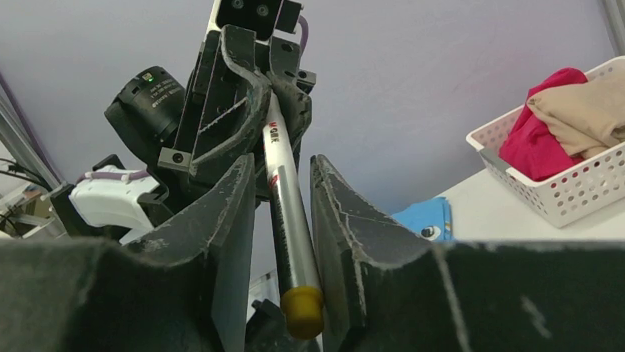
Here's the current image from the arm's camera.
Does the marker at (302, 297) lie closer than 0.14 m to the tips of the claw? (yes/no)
Yes

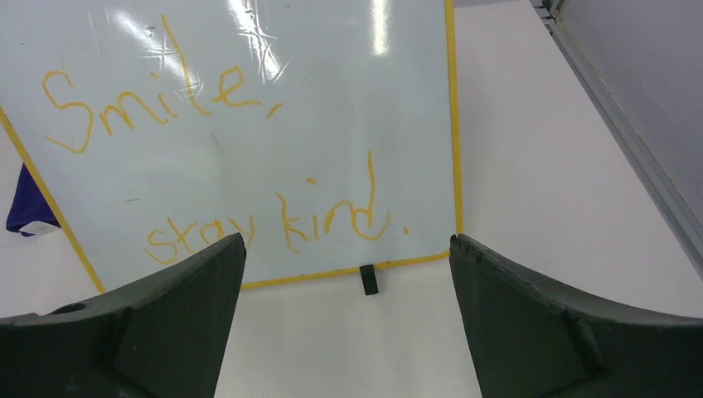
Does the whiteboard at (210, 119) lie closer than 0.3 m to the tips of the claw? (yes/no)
Yes

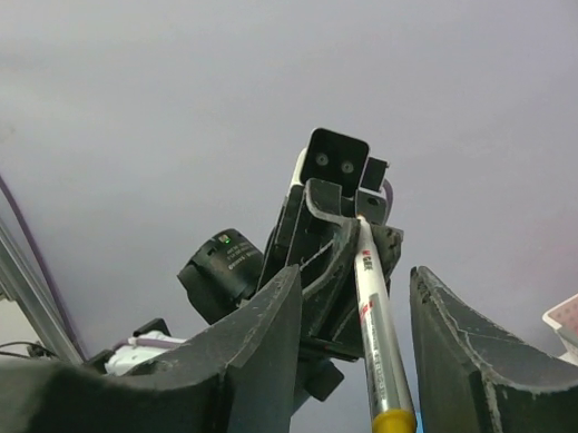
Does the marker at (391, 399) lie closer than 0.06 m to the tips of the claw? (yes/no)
Yes

